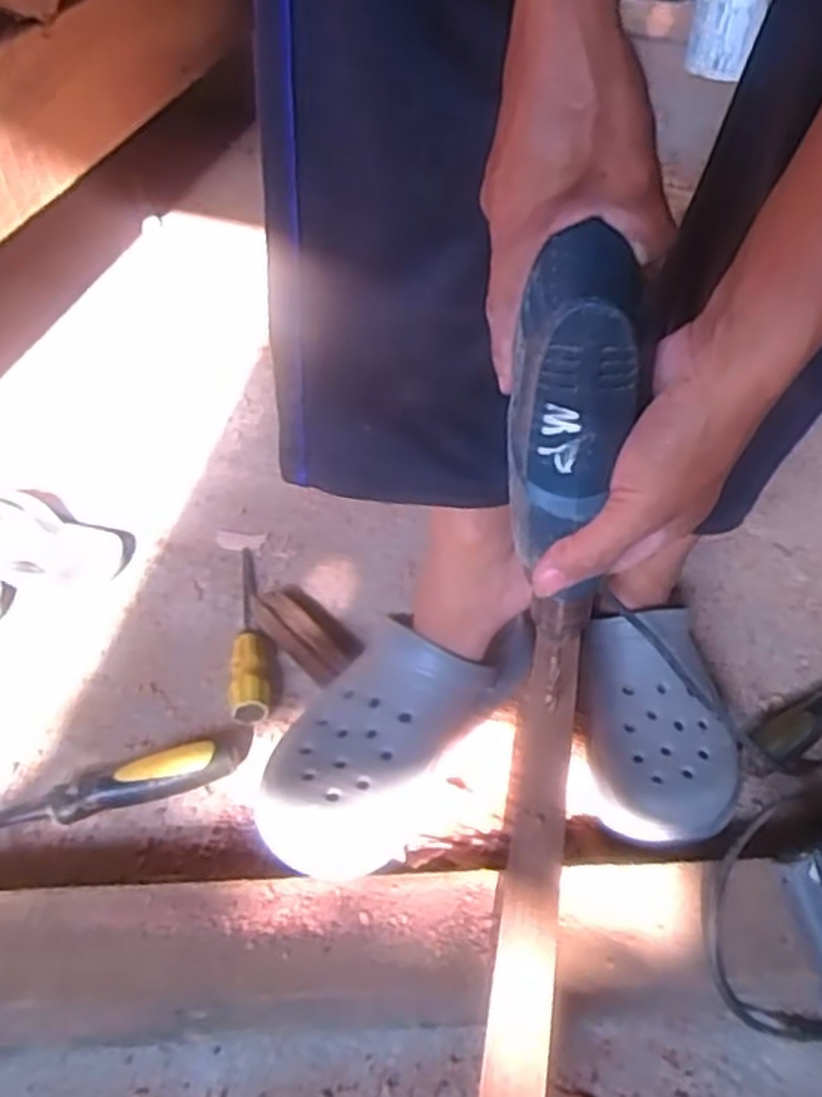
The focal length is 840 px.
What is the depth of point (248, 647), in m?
0.726
